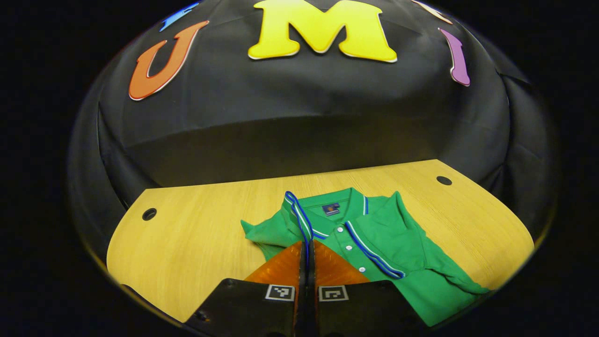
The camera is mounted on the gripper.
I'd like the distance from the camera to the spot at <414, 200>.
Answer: 10.0 inches
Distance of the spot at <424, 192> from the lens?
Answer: 10.6 inches
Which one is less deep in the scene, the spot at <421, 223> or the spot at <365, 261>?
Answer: the spot at <365, 261>
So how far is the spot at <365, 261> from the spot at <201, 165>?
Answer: 15.5 inches
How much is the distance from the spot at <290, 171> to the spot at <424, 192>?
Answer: 13.5 inches
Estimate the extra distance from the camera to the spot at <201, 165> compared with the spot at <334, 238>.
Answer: 4.7 inches
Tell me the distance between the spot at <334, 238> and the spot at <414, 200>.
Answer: 8.5 inches
